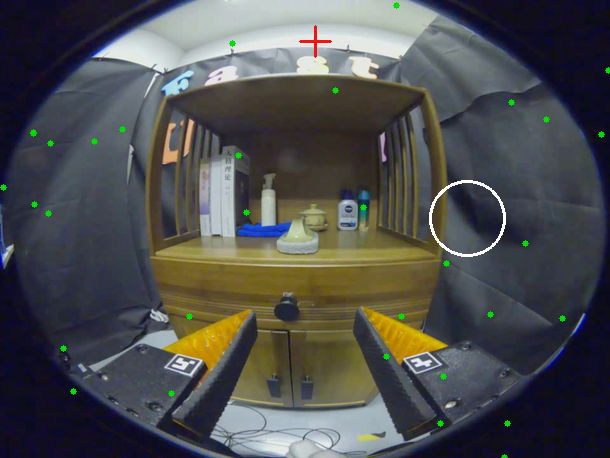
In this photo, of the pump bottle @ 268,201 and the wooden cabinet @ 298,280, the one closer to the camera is the wooden cabinet.
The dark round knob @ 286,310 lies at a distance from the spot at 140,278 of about 122.5 cm.
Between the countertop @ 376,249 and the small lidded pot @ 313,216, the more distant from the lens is the small lidded pot.
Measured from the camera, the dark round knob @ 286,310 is 27.9 cm away.
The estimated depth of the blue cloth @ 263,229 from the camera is 51.4 cm.
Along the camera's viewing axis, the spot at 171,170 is 88.5 cm out.
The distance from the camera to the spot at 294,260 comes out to 31.9 cm.
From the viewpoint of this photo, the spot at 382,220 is 61.1 cm away.
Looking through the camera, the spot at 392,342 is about 9.0 cm away.
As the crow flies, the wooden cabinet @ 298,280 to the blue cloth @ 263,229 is 24.3 cm.
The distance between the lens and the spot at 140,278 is 93.6 cm.
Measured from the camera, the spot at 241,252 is 35.6 cm away.
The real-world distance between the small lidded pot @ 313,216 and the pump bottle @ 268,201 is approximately 14.6 cm.
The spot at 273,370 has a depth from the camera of 34.7 cm.
